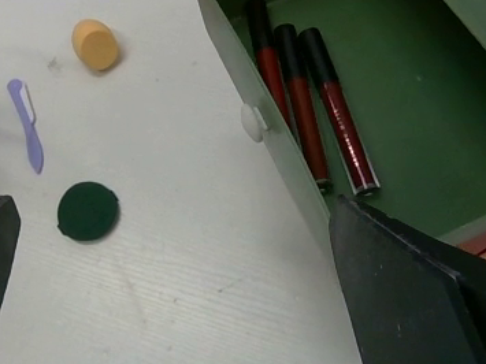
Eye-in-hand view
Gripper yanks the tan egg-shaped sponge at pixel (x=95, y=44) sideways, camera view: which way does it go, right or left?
right
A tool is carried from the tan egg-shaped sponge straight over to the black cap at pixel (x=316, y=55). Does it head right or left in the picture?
right
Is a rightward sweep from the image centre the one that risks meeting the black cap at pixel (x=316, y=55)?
yes
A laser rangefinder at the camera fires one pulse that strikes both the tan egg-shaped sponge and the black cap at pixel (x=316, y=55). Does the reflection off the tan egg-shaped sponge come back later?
yes
